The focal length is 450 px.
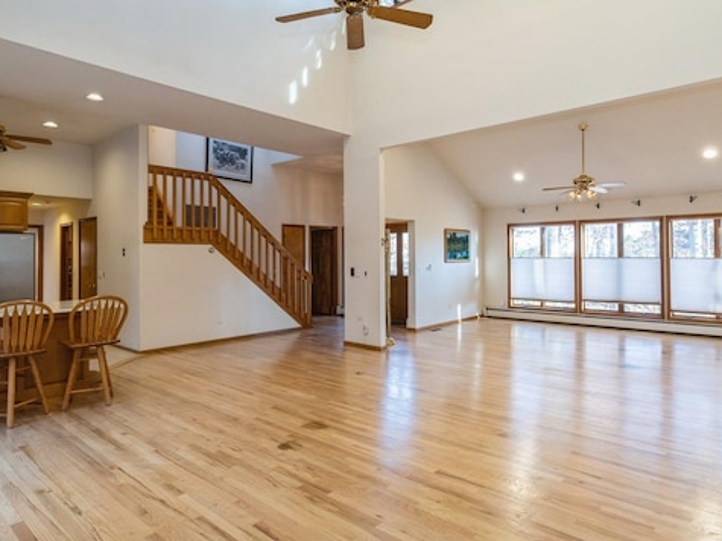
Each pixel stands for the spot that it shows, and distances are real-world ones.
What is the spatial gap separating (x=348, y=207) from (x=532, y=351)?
3.48m

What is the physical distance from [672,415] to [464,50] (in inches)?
180

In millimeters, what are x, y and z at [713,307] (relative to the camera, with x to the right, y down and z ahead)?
(6141, 644, 7497)

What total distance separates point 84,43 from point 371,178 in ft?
12.1

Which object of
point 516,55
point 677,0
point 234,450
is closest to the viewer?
point 234,450

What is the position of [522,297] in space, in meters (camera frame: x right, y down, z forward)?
(3.63, 0.59, 9.93)

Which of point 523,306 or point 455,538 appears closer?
point 455,538

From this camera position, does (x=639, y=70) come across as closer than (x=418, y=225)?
Yes

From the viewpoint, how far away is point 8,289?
705 centimetres

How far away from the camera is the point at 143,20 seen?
460cm

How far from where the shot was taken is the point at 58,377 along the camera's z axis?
4.69 meters

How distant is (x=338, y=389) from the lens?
4.73m

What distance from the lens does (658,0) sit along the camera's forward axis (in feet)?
13.3

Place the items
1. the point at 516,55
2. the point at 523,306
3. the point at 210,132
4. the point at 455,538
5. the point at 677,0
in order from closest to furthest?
the point at 455,538
the point at 677,0
the point at 516,55
the point at 210,132
the point at 523,306

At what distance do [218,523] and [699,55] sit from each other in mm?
5173

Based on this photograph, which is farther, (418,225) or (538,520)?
(418,225)

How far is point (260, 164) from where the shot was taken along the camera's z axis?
952 centimetres

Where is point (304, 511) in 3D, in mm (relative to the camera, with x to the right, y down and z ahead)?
(-290, 1272, 2432)

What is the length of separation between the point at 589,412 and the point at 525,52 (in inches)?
152

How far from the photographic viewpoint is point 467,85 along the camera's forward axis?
18.1ft

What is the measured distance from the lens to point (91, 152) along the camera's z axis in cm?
800

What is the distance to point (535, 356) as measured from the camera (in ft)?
20.1

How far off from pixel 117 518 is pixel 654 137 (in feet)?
25.3
